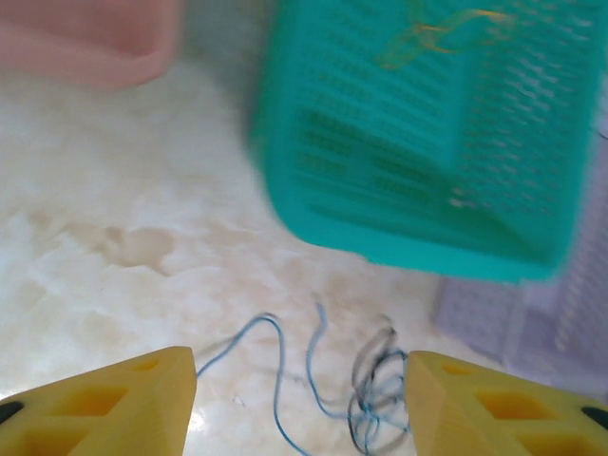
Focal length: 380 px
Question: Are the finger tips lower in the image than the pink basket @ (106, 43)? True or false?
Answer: True.

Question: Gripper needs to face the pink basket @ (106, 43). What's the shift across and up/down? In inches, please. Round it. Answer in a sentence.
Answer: The alignment correction needed for the pink basket @ (106, 43) in the gripper's frame is 4 inches left and 3 inches up.

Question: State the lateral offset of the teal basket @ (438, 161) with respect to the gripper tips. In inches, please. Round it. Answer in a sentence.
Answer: Compared with the fingertips, the teal basket @ (438, 161) sits off to the side by 5 inches right.

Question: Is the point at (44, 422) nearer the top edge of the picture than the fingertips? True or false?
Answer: False.

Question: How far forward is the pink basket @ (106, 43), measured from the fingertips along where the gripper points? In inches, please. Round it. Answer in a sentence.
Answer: For the fingertips to be even with the pink basket @ (106, 43), the arm must advance 6 inches.

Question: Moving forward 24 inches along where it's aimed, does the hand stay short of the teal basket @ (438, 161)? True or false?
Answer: False.

